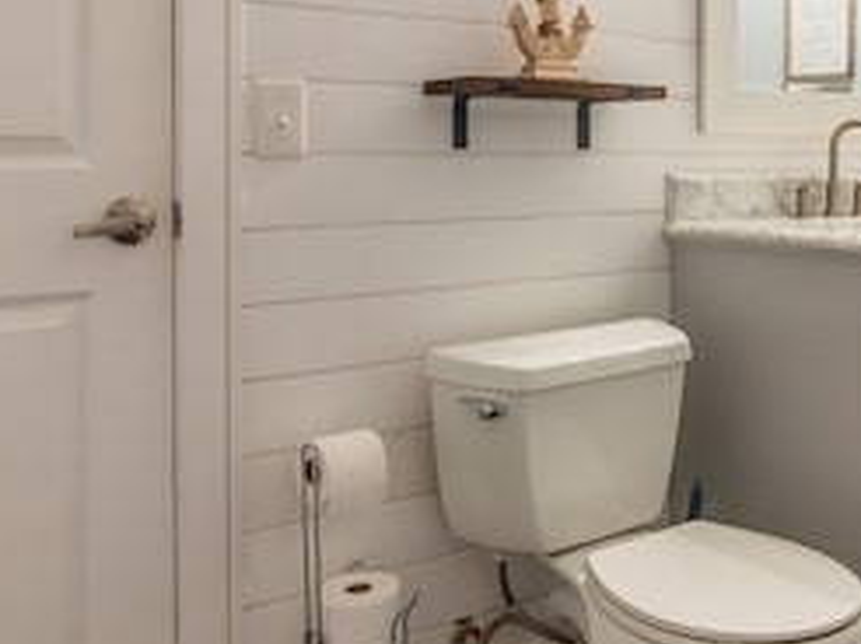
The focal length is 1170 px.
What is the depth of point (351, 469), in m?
1.74
